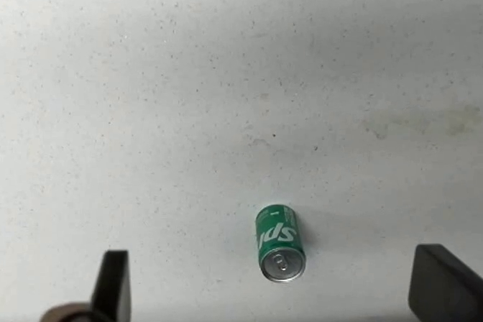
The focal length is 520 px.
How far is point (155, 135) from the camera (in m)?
0.68
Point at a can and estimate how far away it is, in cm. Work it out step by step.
Location: (279, 251)
Endpoints: (258, 248), (300, 238)
Apparent size = sqrt((300 - 258)^2 + (248 - 238)^2) = 43 px
Real size: about 5.4 cm
Depth = focal length * real size / apparent size = 520 * 5.4 / 43 = 65.3 cm
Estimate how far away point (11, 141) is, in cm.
69.7
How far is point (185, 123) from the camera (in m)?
0.66
